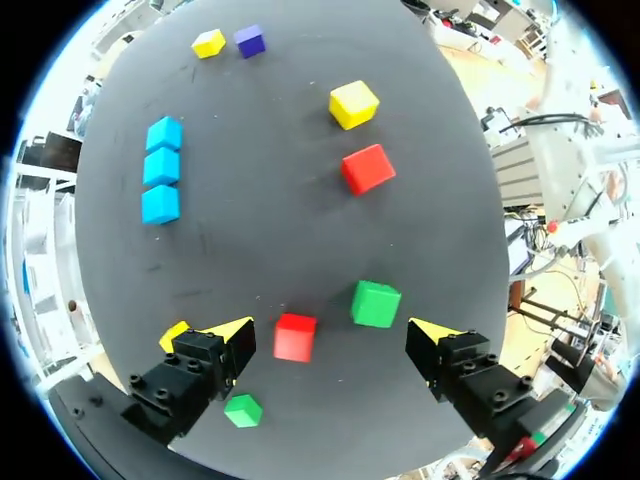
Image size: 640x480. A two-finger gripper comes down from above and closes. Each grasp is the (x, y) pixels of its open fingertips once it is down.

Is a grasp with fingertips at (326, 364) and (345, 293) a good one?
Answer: No

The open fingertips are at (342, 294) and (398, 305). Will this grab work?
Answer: Yes

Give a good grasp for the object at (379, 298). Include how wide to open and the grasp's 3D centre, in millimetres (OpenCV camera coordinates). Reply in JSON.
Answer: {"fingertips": [[358, 333], [385, 262]], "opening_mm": 70, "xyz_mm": [37, 49, 178]}

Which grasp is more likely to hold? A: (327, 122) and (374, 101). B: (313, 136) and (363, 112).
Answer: A

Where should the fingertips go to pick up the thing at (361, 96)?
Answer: [[312, 119], [388, 106]]

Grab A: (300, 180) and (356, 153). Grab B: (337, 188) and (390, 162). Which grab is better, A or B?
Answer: B

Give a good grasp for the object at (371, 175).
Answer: [[340, 141], [384, 212]]

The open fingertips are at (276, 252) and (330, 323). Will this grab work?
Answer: No

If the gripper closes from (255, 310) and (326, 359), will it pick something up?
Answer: Yes

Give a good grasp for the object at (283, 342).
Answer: [[268, 327], [324, 337]]

